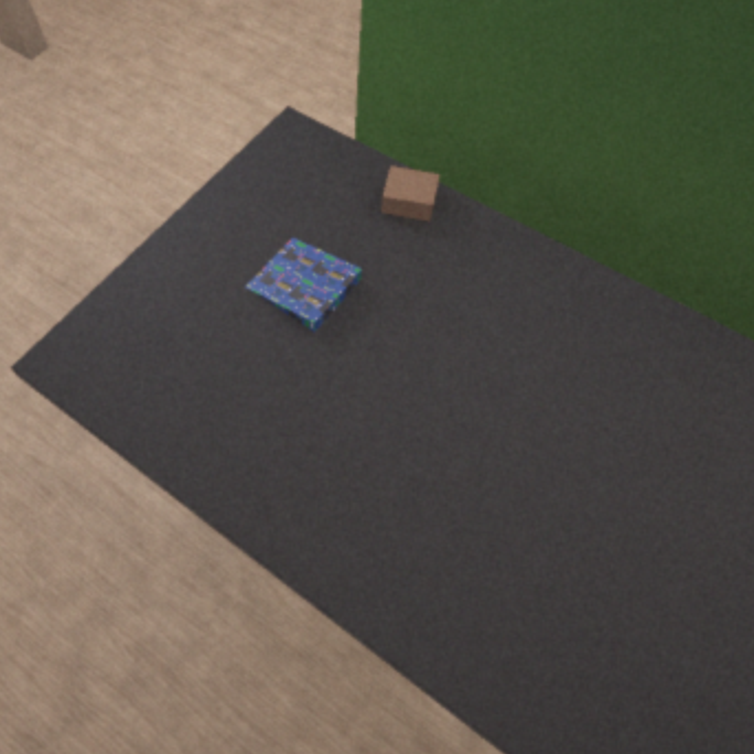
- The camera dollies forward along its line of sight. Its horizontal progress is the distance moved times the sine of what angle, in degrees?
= 27
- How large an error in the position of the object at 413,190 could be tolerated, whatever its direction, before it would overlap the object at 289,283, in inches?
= 5
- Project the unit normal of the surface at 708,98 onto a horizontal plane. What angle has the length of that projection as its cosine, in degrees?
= 0
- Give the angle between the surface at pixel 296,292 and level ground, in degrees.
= 11
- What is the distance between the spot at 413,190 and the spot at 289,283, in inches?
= 9
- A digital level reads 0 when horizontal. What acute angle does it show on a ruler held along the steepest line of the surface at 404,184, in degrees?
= 0
